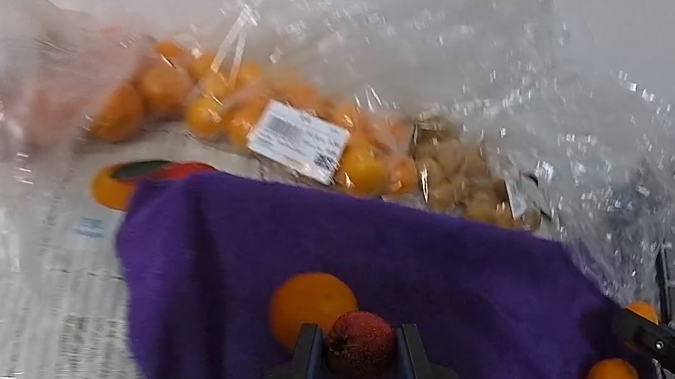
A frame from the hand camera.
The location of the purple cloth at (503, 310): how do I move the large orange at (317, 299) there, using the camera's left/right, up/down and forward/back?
Right by 4.5 inches; down by 0.9 inches; forward by 3.2 inches.
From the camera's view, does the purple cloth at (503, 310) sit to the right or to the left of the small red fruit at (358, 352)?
Right.
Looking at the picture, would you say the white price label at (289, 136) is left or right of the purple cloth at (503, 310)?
Left.
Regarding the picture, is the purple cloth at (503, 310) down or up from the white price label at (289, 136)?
Down.
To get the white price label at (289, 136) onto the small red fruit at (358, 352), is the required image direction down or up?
Down.
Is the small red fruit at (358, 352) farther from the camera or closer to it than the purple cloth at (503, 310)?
Closer.
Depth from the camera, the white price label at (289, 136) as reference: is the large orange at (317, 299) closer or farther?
Closer.
